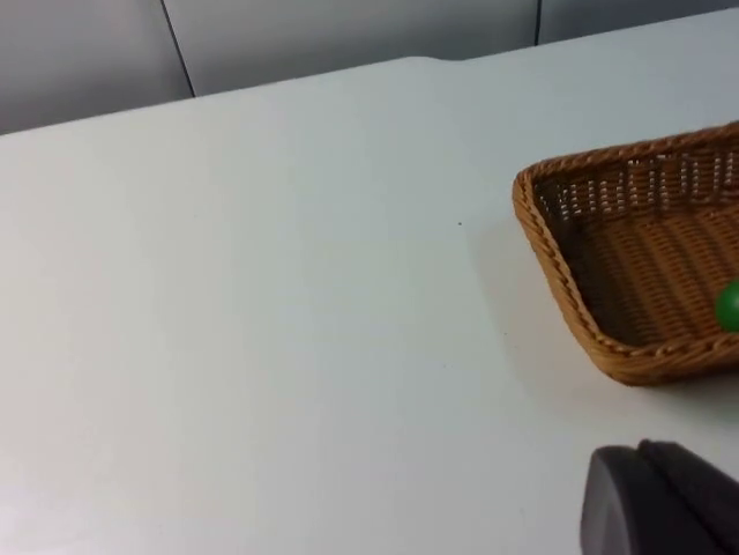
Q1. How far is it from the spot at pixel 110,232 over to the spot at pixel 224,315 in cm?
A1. approximately 15.8 cm

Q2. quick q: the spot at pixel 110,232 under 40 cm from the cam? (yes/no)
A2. no

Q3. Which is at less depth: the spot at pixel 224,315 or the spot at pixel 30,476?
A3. the spot at pixel 30,476

